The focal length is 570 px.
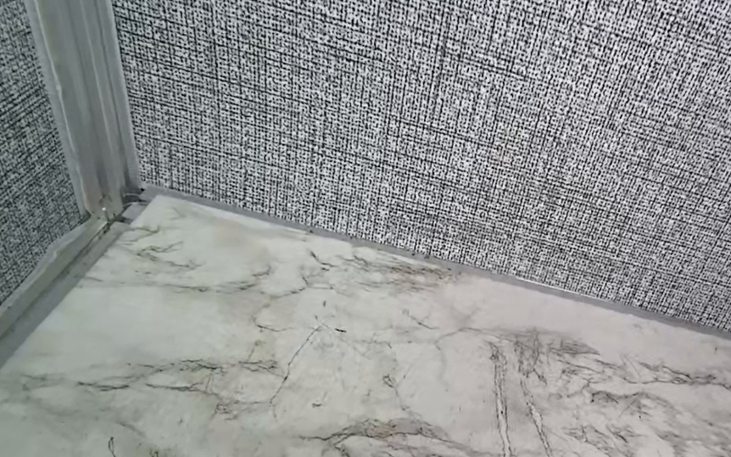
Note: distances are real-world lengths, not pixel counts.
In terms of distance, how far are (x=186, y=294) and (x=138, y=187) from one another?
0.17m

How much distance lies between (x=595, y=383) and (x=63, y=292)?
0.43 meters

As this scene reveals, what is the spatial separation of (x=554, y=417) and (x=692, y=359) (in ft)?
0.59

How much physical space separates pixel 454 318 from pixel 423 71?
0.21 meters

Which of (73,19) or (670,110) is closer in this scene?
(670,110)

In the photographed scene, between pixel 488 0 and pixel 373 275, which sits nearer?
pixel 488 0

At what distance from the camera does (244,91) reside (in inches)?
22.48

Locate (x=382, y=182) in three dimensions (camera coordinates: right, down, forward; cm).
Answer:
(2.3, -4.0, 58.3)

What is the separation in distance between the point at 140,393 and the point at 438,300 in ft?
0.80

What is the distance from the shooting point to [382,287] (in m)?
0.53

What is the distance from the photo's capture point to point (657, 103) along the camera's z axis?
0.47m

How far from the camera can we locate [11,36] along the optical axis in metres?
0.52

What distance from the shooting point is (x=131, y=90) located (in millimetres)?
598

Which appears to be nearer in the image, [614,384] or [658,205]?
[614,384]

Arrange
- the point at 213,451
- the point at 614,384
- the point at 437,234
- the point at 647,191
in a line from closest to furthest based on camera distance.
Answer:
the point at 213,451 → the point at 614,384 → the point at 647,191 → the point at 437,234

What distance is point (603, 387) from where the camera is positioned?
1.514 feet

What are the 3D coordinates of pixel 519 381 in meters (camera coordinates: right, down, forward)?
(0.132, 0.122, 0.462)

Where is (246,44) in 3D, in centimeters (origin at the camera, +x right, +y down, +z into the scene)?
(-9.2, -14.3, 54.8)

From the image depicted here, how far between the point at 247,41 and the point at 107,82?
12.4 centimetres

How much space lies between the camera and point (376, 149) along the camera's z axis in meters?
0.57

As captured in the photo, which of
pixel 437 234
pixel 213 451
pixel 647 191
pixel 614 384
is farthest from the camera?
pixel 437 234

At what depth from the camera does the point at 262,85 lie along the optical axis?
0.56 meters

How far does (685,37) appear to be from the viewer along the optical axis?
442mm
